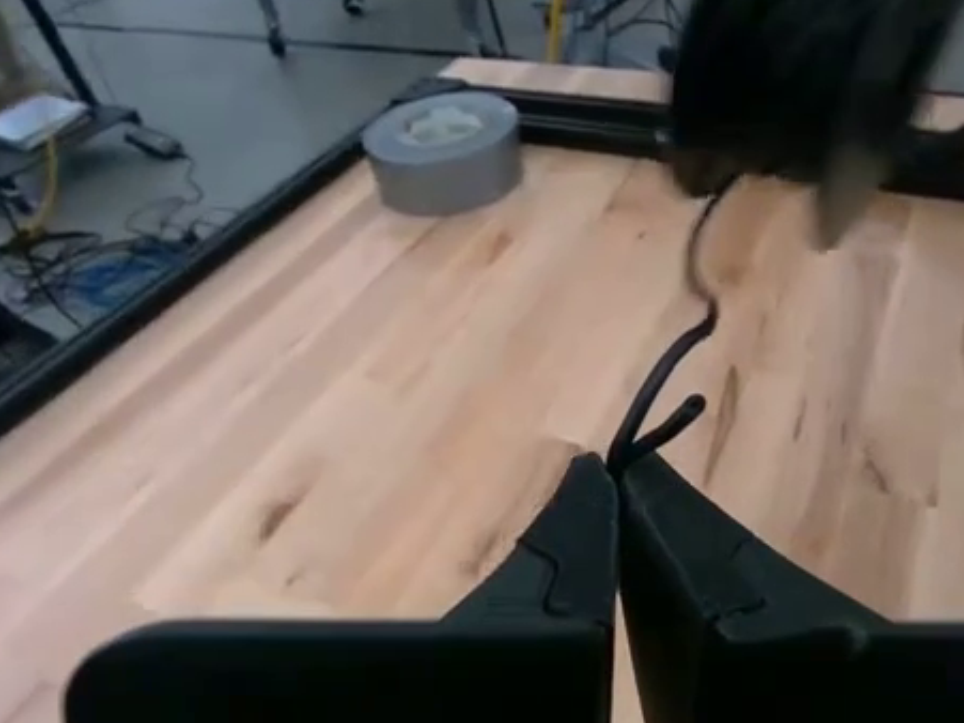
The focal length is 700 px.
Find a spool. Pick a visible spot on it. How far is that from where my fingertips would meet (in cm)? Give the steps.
Where the fingertips would meet: at (605, 488), depth ≈ 11.0 cm
Spool: at (443, 146), depth ≈ 57.4 cm
Forward = object depth − fingertip depth = 57.4 − 11.0 = 46.4 cm
Right of the fingertips ≈ -9.2 cm
Down from the fingertips ≈ -20.3 cm
Straight-line distance = √(forward² + right² + down²) = √(46.4² + (-9.2)² + (-20.3)²) = 51.5 cm
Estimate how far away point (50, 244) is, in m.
2.085
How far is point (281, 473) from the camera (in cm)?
40.2
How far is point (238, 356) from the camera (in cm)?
48.3
